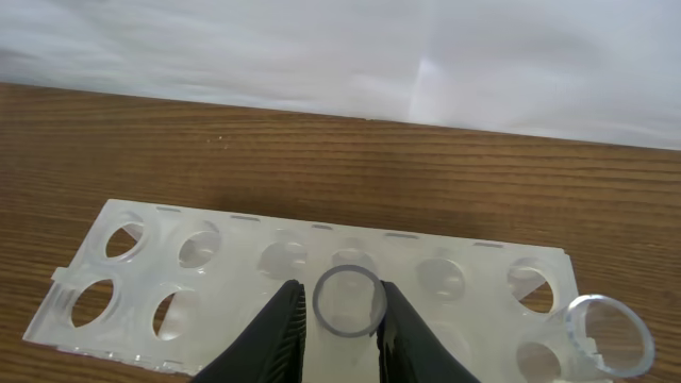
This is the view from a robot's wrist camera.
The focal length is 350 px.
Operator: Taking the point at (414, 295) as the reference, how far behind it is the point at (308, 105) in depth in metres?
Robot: 0.164
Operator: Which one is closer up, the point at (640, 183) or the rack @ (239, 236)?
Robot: rack @ (239, 236)
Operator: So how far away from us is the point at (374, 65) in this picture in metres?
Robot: 0.244
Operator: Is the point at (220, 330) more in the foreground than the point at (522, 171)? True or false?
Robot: True
